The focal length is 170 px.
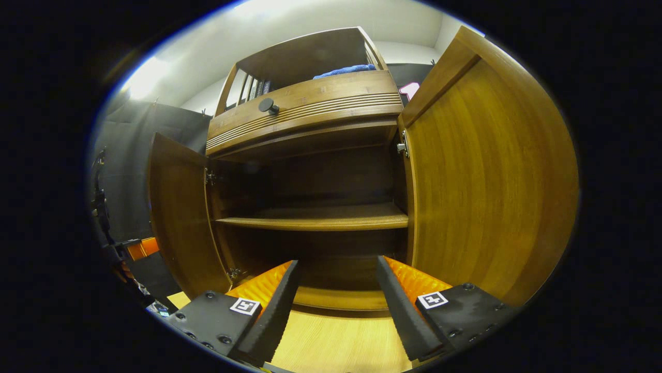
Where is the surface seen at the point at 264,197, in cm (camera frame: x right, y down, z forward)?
(-30.5, 3.2, 70.0)

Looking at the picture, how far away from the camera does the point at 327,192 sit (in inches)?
27.27

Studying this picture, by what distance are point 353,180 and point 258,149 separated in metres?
0.39

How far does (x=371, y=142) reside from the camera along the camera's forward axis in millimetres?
513

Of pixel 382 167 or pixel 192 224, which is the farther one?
pixel 382 167

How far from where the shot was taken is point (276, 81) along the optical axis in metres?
0.61

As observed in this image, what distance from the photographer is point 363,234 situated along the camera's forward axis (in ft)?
2.25

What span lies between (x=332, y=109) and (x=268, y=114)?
6.62 inches

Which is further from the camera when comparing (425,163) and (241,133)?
(241,133)

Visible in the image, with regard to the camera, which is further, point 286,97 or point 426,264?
point 286,97

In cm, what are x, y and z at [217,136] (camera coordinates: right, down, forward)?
(-35.6, -19.1, 39.6)

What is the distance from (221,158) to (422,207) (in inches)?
22.45

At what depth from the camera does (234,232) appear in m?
0.51

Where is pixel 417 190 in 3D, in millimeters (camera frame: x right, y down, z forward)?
(145, 0, 256)

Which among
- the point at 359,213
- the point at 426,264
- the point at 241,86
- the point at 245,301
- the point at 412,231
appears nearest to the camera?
the point at 245,301

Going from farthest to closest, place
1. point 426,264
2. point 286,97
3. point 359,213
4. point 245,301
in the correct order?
point 359,213 > point 286,97 > point 426,264 > point 245,301

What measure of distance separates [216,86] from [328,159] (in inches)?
58.04

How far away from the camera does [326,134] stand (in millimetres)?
356

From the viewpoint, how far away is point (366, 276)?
52.5 cm

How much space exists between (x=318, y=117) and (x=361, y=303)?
56.4cm

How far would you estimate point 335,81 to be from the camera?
31.3 cm

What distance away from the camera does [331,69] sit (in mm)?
580

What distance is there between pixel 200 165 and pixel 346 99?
18.55 inches
